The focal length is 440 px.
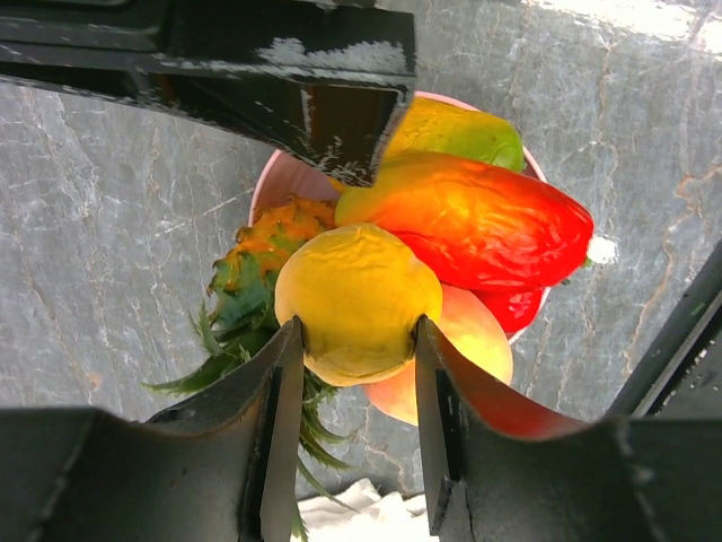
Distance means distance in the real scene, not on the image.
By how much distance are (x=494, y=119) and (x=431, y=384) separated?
6.63 inches

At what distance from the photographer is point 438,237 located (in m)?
0.184

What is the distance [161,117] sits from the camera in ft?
0.975

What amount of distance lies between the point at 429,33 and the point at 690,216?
0.200 metres

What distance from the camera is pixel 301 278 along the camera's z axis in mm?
148

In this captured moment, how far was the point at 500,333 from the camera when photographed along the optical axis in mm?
203

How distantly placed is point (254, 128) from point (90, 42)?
0.050m

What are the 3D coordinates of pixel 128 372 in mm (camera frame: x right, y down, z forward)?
(-220, 91, 403)

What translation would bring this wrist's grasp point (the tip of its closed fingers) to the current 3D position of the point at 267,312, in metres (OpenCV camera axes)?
(-0.045, 0.000, 0.058)

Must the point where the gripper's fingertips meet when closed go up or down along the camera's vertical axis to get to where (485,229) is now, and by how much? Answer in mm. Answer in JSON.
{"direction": "up", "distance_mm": 36}

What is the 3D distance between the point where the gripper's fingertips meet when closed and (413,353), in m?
0.020

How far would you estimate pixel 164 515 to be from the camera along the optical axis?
0.046 metres

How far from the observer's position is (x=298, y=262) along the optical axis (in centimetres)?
15.2

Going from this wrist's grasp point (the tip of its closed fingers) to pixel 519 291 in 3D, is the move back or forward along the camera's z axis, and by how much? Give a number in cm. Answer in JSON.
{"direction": "forward", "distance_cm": 5.6}

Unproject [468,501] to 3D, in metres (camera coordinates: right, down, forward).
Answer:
(0.016, 0.036, 0.069)

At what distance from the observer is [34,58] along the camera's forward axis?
8.8cm

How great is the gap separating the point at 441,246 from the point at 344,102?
0.272 feet

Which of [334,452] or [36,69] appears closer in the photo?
[36,69]

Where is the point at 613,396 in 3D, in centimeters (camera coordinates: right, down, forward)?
(19.2, 9.7, 34.3)

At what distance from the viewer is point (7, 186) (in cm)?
33.7

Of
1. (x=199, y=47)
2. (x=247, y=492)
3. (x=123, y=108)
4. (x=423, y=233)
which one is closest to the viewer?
(x=247, y=492)

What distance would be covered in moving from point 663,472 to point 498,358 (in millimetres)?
171

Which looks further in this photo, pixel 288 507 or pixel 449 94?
pixel 449 94

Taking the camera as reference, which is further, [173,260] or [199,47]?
[173,260]

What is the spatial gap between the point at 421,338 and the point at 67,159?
1.054 ft

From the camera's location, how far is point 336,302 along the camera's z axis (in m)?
0.142

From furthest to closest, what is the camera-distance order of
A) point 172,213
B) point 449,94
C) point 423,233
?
point 172,213
point 449,94
point 423,233
